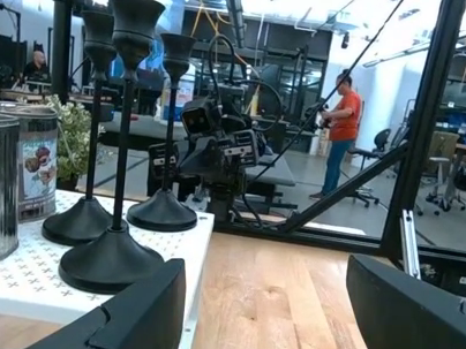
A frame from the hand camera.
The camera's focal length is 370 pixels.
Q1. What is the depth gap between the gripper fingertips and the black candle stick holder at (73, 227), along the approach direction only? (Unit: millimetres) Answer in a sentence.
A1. The black candle stick holder at (73, 227) lies ahead of the gripper tips, along the gripper axis, by 172 millimetres.

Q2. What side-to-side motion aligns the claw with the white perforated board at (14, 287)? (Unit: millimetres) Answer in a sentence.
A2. The left-right offset of the white perforated board at (14, 287) with respect to the end effector is 137 millimetres left.

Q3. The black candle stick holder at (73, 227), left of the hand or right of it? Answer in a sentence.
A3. With respect to the fingers, the black candle stick holder at (73, 227) is located on the left.

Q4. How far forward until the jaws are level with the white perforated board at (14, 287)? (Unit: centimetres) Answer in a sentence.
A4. Moving straight along its axis, the tool tip reaches the level of the white perforated board at (14, 287) after 9.2 centimetres.

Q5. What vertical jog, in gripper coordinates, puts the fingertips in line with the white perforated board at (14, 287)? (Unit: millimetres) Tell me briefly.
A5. It's 65 millimetres down.

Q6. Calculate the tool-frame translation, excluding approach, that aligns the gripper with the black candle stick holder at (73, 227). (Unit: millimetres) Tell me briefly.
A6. Go 134 millimetres left and 62 millimetres down.

